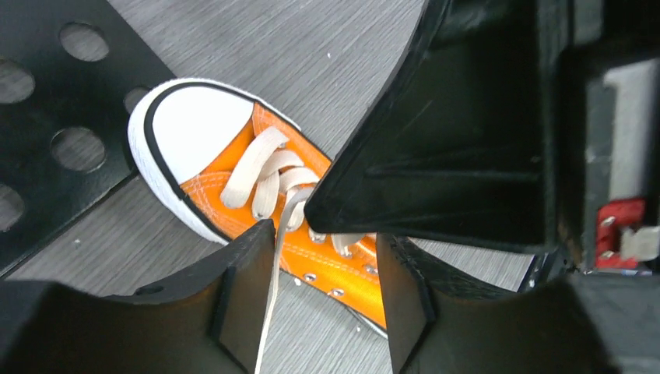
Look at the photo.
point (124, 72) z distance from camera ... 19.0 centimetres
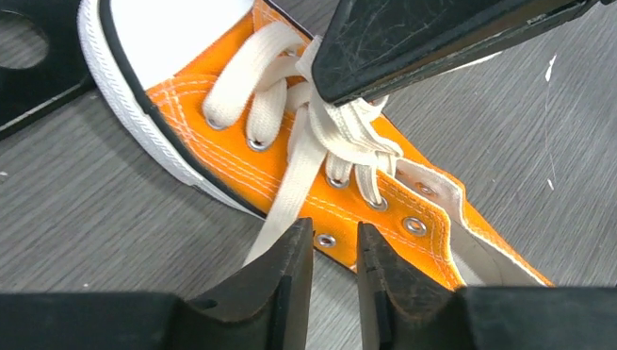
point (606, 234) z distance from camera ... 28.8 centimetres
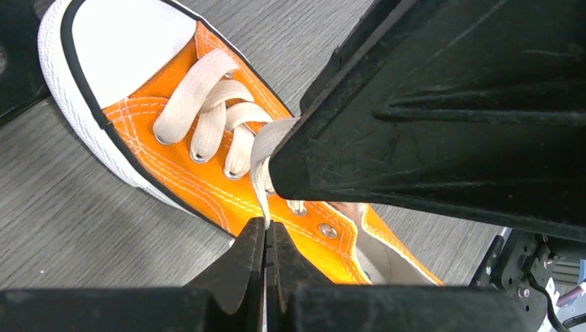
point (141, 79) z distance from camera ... 15.4 centimetres
